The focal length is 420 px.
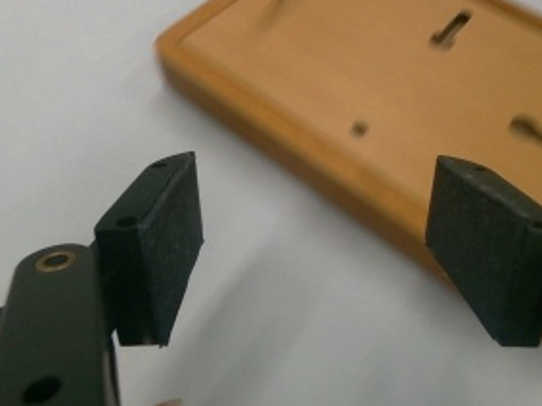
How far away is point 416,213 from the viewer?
0.126 meters

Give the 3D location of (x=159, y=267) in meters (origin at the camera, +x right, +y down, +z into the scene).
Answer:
(-0.021, 0.012, 0.080)

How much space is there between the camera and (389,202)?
13.0 cm

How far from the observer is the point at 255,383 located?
123 mm

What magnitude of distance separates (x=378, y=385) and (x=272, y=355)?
0.107ft

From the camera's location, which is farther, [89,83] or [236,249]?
[89,83]

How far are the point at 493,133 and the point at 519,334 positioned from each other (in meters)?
0.085

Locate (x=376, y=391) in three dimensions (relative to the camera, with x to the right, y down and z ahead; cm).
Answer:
(3.1, 5.6, 12.2)

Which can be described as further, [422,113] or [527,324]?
[422,113]

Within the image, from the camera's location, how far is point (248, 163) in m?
0.160

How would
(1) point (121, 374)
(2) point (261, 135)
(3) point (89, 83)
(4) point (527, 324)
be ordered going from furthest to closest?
(3) point (89, 83), (2) point (261, 135), (1) point (121, 374), (4) point (527, 324)

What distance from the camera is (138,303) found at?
7.6 cm

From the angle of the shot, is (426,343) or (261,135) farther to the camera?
(261,135)

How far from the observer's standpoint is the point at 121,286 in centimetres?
7.5

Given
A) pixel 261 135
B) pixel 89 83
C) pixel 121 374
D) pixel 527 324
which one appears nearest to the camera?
pixel 527 324

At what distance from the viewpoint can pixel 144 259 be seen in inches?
2.90

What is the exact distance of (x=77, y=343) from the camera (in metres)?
0.056

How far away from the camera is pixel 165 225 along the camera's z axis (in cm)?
8.3

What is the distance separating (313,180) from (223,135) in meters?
0.043

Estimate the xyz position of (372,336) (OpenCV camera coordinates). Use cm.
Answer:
(3.2, 4.2, 13.0)

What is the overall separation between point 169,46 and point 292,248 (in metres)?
0.091

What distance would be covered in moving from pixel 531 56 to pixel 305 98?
9.2 cm

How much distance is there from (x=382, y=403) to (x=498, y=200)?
0.240ft
